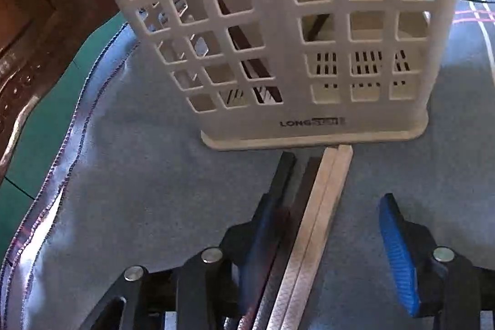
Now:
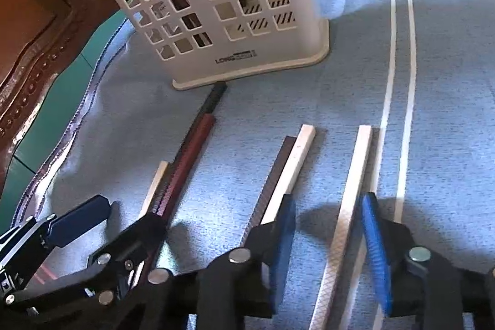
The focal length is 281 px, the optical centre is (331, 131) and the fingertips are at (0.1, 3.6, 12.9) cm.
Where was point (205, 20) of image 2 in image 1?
[282, 70]
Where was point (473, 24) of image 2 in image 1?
out of view
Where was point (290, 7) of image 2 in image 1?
[420, 74]
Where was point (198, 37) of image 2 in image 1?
[262, 90]
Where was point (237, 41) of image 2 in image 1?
[324, 105]
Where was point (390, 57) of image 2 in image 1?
out of view
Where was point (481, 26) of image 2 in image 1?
out of view
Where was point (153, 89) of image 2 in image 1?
[174, 141]
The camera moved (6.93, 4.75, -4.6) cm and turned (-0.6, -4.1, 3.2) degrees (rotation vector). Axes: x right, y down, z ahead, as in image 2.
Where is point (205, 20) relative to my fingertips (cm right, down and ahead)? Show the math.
Match in image 1: (282, 70)
Lens distortion: too large to triangulate
Estimated depth ≈ 16.1 cm
Right of the camera ≈ -8.3 cm
Down from the camera ≈ -7.3 cm
Offset = (right, down, depth) - fingertips = (-8.3, -7.3, 16.1) - (0.1, 3.6, 12.9) = (-8.4, -10.9, 3.2) cm
Between the fingers? no
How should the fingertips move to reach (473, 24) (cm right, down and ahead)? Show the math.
Match in image 1: out of view, so can't triangulate
Estimated depth ≈ 17.4 cm
Right of the camera ≈ 10.3 cm
Down from the camera ≈ -7.7 cm
Offset = (right, down, depth) - fingertips = (10.3, -7.7, 17.4) - (0.1, 3.6, 12.9) = (10.2, -11.3, 4.5) cm
Between the fingers? no
